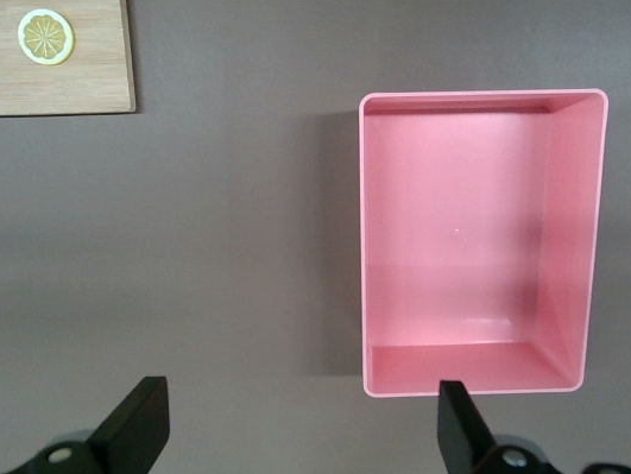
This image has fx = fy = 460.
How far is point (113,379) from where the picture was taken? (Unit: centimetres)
~63.0 cm

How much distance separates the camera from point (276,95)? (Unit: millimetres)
~535 mm

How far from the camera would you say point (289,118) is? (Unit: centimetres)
~54.1 cm

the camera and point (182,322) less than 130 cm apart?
Yes

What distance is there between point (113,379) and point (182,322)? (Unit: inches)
~5.0 in

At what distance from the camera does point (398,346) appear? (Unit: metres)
~0.601 m

